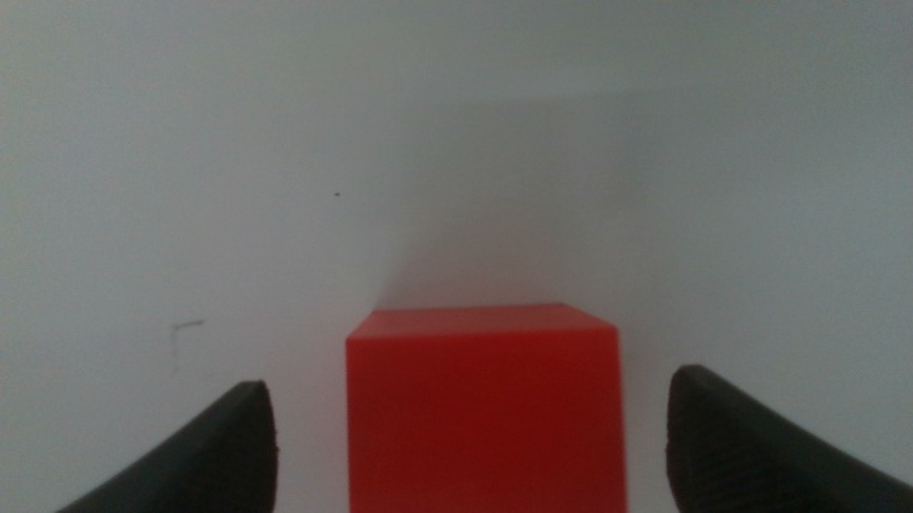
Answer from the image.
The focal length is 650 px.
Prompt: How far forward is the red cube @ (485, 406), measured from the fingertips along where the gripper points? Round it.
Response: about 0.03 meters

